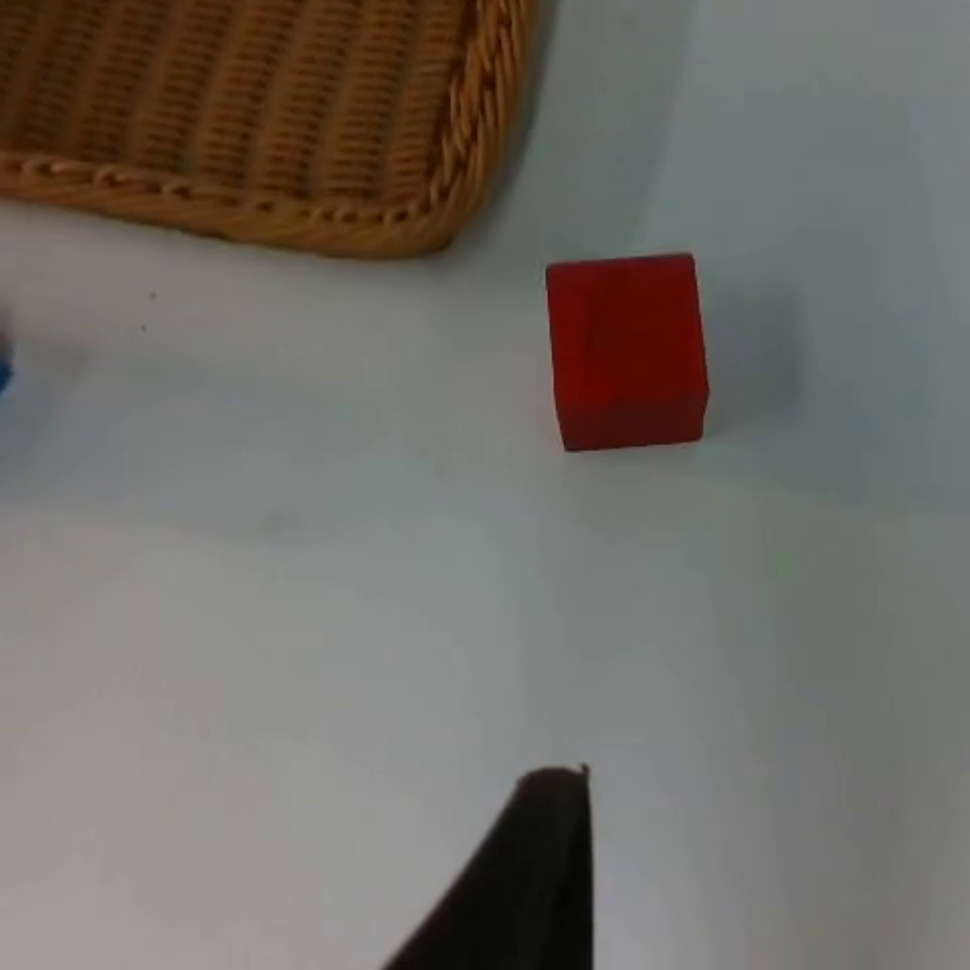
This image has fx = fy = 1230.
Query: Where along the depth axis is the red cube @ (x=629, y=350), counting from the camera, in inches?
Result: 15.3
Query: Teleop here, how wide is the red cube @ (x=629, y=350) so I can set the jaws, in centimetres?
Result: 4.8
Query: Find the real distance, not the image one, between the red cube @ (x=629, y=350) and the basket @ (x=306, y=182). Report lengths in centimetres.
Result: 14.8
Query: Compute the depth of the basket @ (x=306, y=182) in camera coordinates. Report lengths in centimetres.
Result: 44.7
